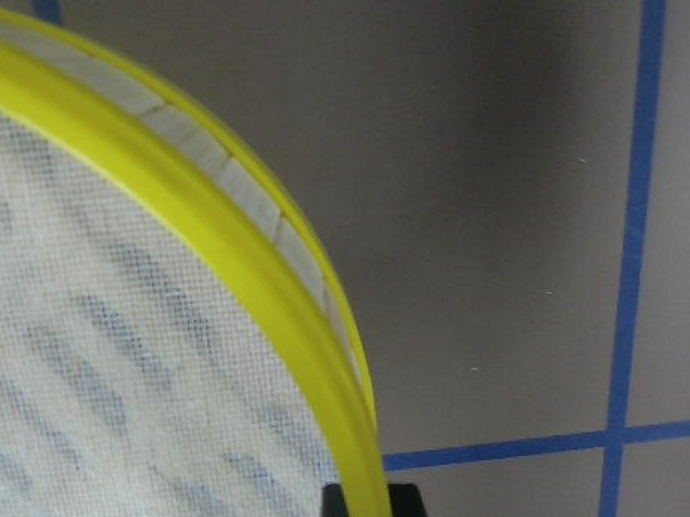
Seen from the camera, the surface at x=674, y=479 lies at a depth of 37.0 cm.
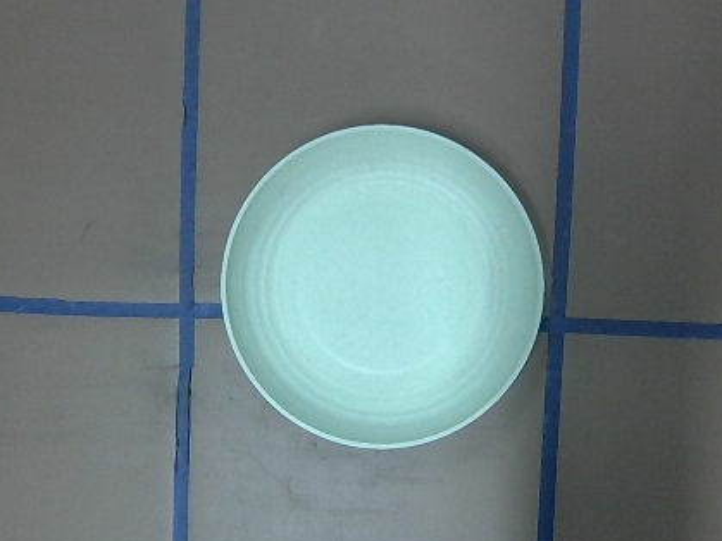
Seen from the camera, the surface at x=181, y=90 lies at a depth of 53.6 cm.
